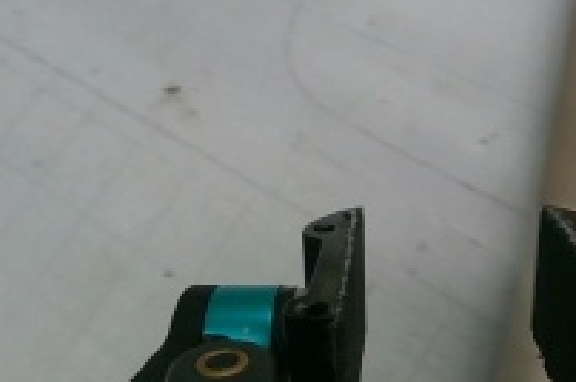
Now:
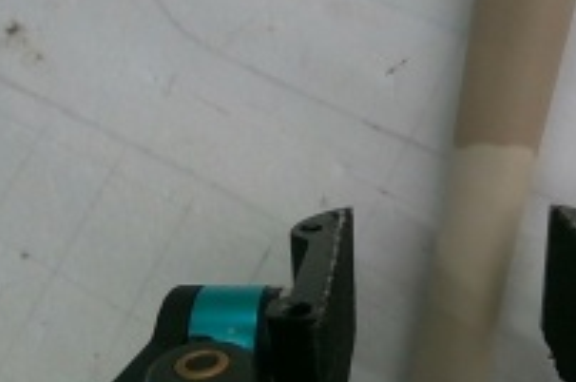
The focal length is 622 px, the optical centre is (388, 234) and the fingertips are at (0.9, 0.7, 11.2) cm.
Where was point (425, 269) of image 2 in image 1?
[506, 308]
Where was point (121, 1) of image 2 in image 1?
[261, 72]
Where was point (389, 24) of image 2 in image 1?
[483, 103]
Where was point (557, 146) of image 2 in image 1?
out of view
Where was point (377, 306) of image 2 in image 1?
[462, 337]
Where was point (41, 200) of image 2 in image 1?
[185, 230]
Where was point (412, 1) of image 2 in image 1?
[504, 85]
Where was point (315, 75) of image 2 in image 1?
[418, 141]
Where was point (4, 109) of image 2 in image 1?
[160, 153]
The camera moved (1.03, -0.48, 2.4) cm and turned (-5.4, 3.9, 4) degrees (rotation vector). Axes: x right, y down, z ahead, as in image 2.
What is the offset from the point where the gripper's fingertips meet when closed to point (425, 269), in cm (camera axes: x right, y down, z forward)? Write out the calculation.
In image 1: (506, 308)
Lens distortion: small
With the camera's turn undone = (506, 308) rotated by (5.4, -3.9, -4) degrees = (465, 242)
Parallax in x = 465 - 425 = 40 px
Pixels from centre = 465 - 388 = 77 px
Depth = (focal length * move right - pixels from centre * move ahead) / parallax = (622 * 1.03 - 77 * 2.4) / 40 = (640.66 - 184.8) / 40 = 455.86 / 40 = 11.4 cm
Right of the camera = (x - centre x) * depth / focal length = (425 - 388) * 11.4 / 622 = 0.7 cm
Down from the camera = (y - centre y) * depth / focal length = (269 - 234) * 11.4 / 622 = 0.6 cm
Offset = (right, down, depth) - fingertips = (0.7, 0.6, 11.4) - (0.9, 0.7, 11.2) = (-0.2, -0.1, 0.2) cm
If I closed now, would that point be between the fingertips? yes
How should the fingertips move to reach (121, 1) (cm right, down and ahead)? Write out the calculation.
In image 1: (261, 72)
Lens distortion: small
With the camera's turn undone = (261, 72) rotated by (5.4, -3.9, -4) degrees = (198, 16)
Parallax in x = 198 - 121 = 77 px
Pixels from centre = 198 - 388 = -190 px
Depth = (focal length * move right - pixels from centre * move ahead) / parallax = (622 * 1.03 - (-190) * 2.4) / 77 = (640.66 - (-456)) / 77 = 1096.66 / 77 = 14.2 cm
Right of the camera = (x - centre x) * depth / focal length = (121 - 388) * 14.2 / 622 = -6.1 cm
Down from the camera = (y - centre y) * depth / focal length = (1 - 234) * 14.2 / 622 = -5.3 cm
Offset = (right, down, depth) - fingertips = (-6.1, -5.3, 14.2) - (0.9, 0.7, 11.2) = (-7.0, -6.0, 3.0) cm
If I closed now, would that point be between the fingertips? no
